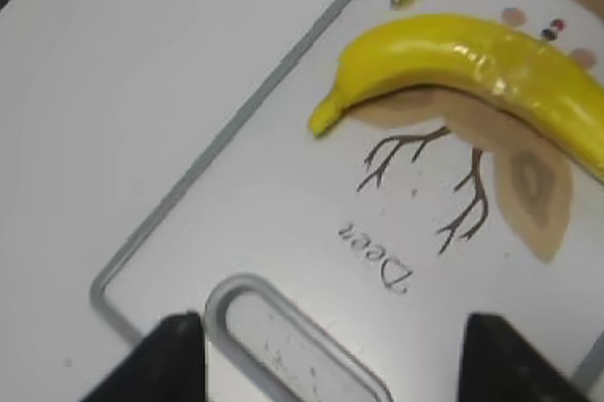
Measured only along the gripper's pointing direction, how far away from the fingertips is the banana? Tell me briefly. Estimated 27.0cm.
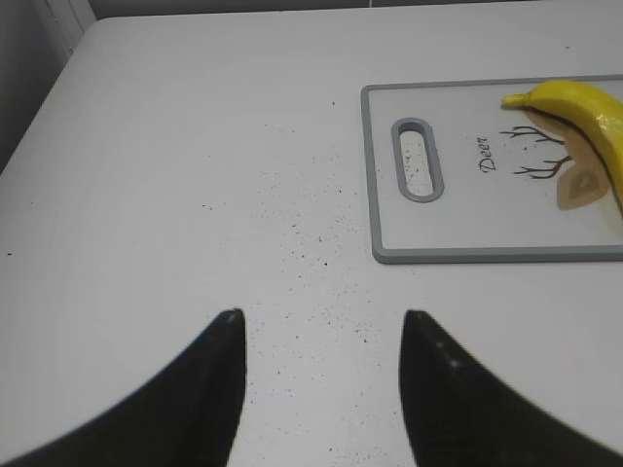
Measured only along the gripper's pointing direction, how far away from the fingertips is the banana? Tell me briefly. Estimated 36.5cm.
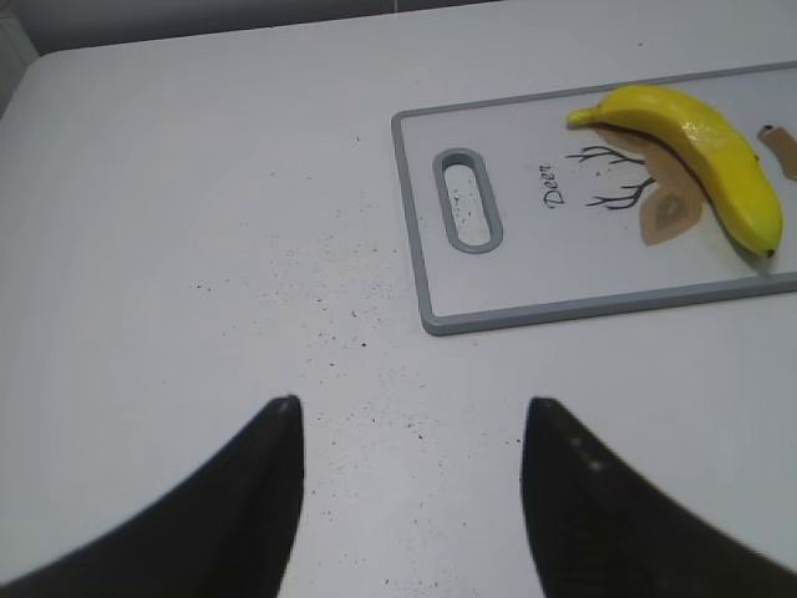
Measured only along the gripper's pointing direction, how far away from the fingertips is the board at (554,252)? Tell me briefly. Estimated 30.6cm.
